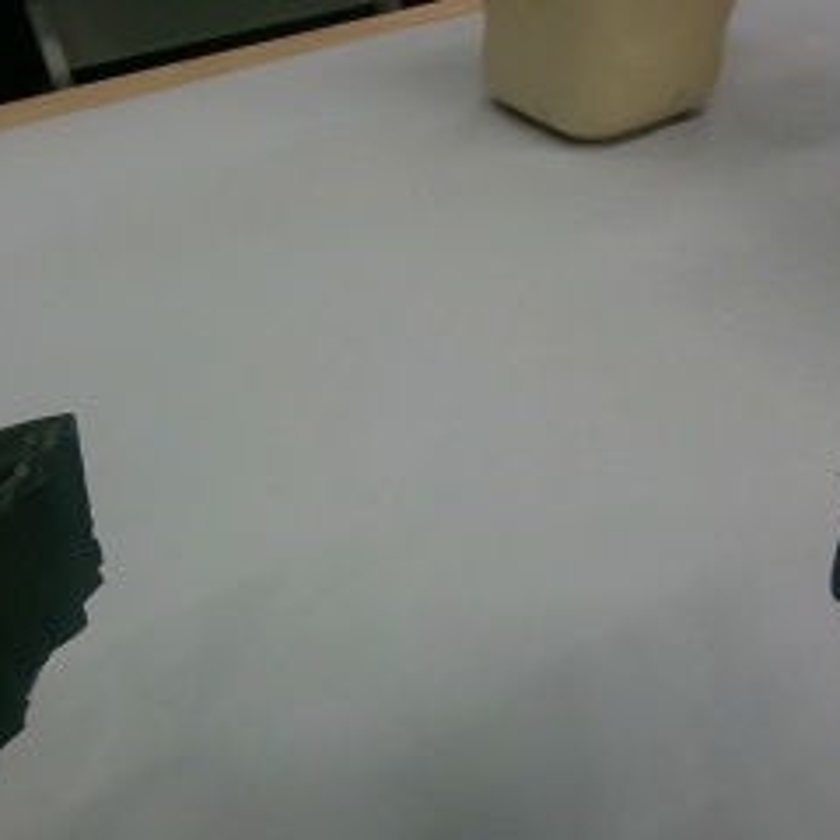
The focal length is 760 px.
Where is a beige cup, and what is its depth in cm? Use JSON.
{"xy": [603, 64], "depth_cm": 28.7}
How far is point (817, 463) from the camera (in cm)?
18.4
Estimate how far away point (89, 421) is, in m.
0.208
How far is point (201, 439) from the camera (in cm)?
20.1
